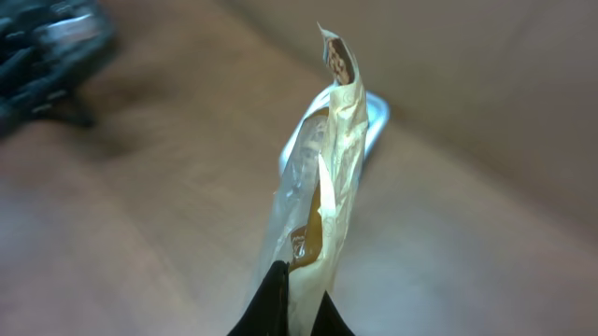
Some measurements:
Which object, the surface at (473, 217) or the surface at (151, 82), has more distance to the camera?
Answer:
The surface at (151, 82)
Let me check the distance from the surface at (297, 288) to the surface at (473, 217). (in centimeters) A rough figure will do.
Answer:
~38 cm
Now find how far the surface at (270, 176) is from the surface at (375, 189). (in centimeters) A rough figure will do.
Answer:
~15 cm
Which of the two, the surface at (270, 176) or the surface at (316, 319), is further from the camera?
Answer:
The surface at (270, 176)
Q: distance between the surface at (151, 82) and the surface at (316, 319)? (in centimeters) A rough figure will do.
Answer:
~59 cm
